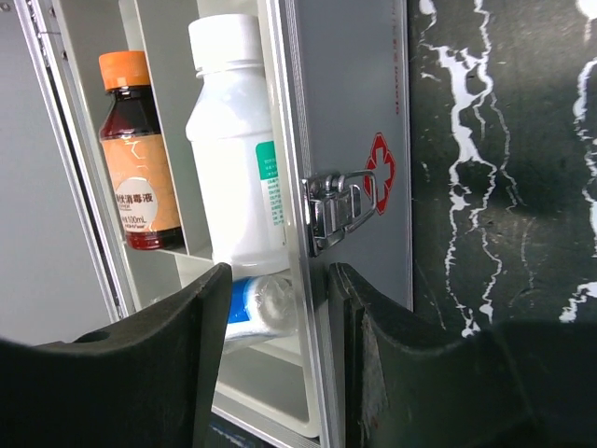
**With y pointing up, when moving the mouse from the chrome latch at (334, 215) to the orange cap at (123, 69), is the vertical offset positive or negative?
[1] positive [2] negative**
[1]

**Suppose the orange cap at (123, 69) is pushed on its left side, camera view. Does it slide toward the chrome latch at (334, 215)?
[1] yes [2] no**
[1]

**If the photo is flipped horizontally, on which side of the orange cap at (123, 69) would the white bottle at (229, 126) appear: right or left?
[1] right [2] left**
[2]

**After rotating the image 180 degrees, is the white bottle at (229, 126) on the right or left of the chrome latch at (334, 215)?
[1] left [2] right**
[2]

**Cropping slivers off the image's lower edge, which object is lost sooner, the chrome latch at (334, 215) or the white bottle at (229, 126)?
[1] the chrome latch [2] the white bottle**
[1]

